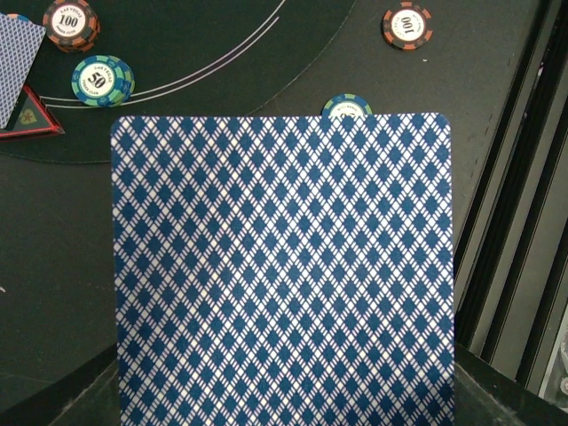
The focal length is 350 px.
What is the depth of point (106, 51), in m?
0.280
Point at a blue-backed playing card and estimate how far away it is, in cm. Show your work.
Pixel: (283, 266)
Opposite edges: (114, 273), (452, 269)
Apparent size = √((452 − 114)² + (273 − 269)²) = 338 px
Actual size ≈ 6.4 cm
Depth = focal length × actual size ÷ apparent size = 350 × 6.4 ÷ 338 = 6.6 cm
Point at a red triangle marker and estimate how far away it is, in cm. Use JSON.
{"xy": [27, 111], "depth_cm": 26.9}
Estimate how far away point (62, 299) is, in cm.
26.5
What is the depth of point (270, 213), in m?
0.065
